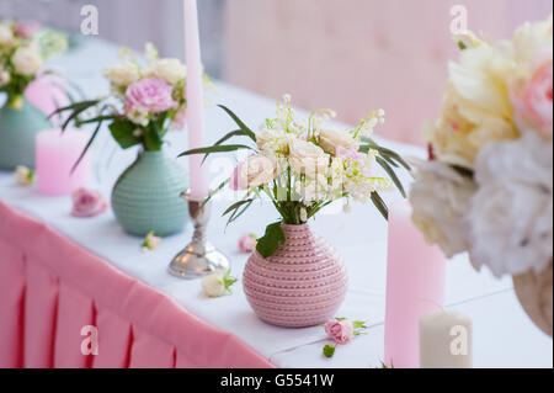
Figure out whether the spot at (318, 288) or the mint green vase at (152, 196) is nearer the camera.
In the depth comparison of the mint green vase at (152, 196) and the spot at (318, 288), the closer one is the spot at (318, 288).
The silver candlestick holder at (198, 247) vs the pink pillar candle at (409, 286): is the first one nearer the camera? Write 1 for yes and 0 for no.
0
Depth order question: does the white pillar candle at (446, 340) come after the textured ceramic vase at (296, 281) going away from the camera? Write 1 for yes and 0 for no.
0
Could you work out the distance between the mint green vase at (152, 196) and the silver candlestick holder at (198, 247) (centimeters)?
A string stretched from the mint green vase at (152, 196) to the silver candlestick holder at (198, 247) would measure 15.4 centimeters.
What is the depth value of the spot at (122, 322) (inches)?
The spot at (122, 322) lies at roughly 63.3 inches from the camera.
